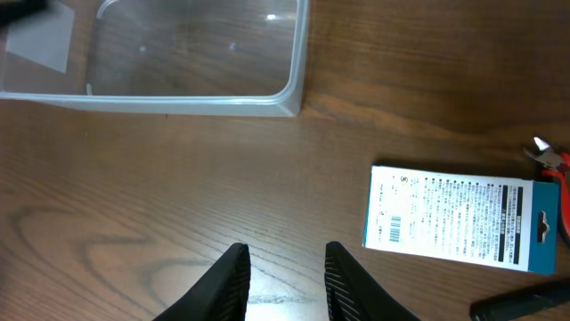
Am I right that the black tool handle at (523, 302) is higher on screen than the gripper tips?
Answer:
No.
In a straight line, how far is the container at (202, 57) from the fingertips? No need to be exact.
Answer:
Distance is 31 centimeters.
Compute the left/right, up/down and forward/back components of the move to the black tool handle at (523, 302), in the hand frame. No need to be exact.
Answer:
Should be 21 centimeters to the right, 14 centimeters down and 10 centimeters forward.
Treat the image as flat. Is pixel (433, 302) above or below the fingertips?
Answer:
In the image, pixel (433, 302) is below the fingertips.
